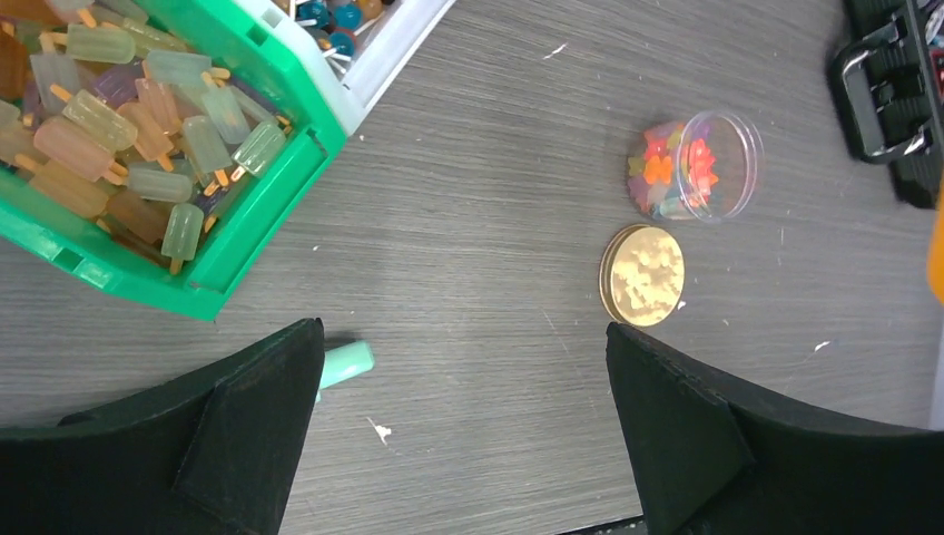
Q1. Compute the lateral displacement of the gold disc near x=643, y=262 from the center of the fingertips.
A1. 14.2 cm to the right

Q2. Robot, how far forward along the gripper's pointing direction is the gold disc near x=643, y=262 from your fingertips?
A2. 17.3 cm

